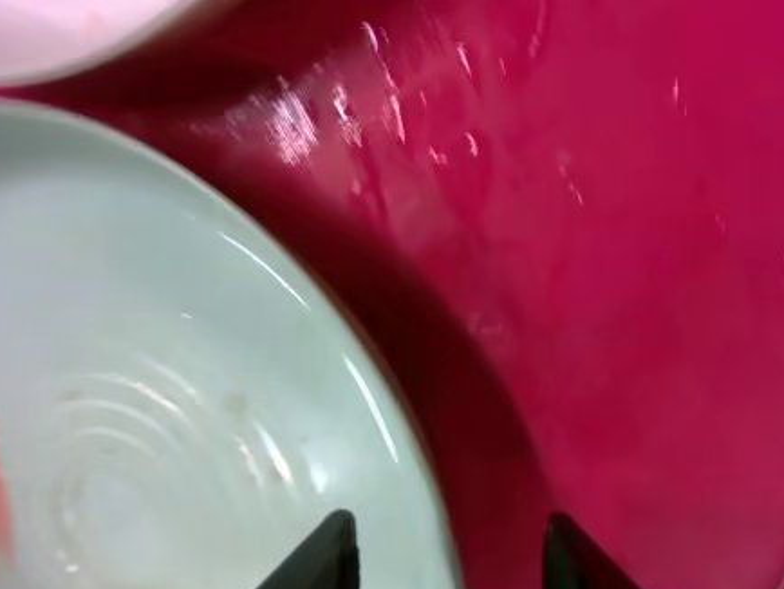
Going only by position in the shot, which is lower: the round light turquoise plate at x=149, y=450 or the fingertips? The fingertips
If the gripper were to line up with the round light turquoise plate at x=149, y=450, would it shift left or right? Left
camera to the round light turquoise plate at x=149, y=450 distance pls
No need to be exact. Approx. 5 in
